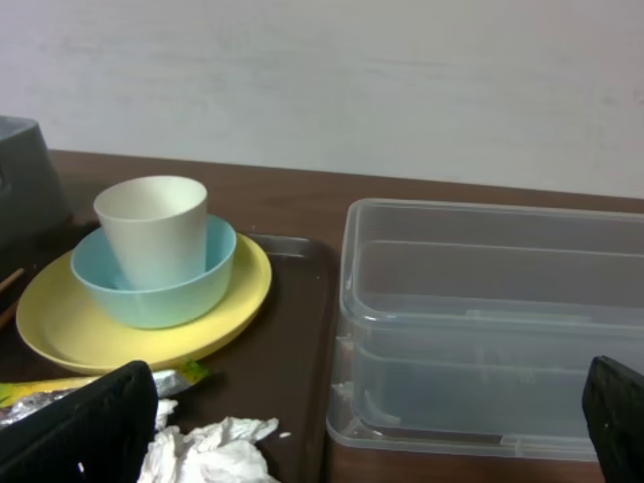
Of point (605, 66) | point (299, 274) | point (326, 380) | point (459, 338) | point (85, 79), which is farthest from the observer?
point (85, 79)

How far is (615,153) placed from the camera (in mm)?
527

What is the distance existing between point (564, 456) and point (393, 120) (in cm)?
42.4

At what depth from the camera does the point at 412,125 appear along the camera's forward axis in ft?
1.814

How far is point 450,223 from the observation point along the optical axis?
317 millimetres

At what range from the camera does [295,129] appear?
582 millimetres

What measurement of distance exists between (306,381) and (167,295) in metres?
0.113

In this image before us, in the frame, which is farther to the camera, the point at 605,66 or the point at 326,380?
the point at 605,66

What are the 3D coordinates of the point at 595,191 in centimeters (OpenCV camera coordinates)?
(37.0, -6.8, 55.7)

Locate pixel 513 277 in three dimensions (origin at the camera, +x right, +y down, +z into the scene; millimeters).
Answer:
(157, 29, 345)

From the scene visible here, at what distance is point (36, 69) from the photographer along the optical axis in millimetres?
596

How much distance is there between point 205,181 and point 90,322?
272mm

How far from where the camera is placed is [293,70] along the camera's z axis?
1.782ft

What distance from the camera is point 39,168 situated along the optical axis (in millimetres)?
452

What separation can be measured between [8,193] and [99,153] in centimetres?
23.9

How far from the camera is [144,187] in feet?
1.146

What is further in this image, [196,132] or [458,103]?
[196,132]

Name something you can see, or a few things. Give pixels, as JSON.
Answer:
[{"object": "cream cup", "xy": [149, 220]}, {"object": "light blue cup", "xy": [209, 269]}]
